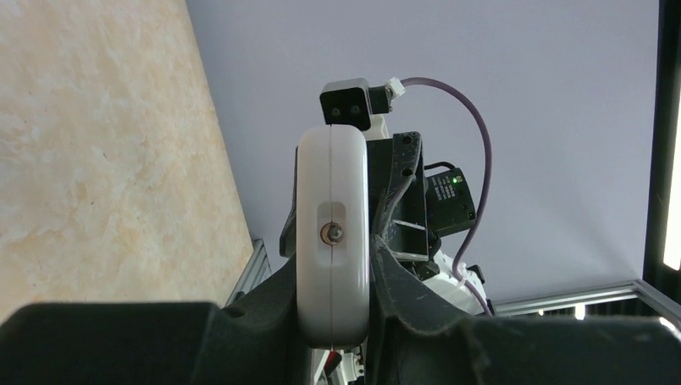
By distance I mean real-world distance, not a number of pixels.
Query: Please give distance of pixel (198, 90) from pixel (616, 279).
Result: About 109.8 cm.
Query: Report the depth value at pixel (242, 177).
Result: About 85.8 cm.
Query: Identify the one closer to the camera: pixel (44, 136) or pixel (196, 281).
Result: Pixel (44, 136).
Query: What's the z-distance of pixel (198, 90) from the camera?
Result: About 68.5 cm.
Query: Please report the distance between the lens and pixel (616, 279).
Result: About 93.6 cm.
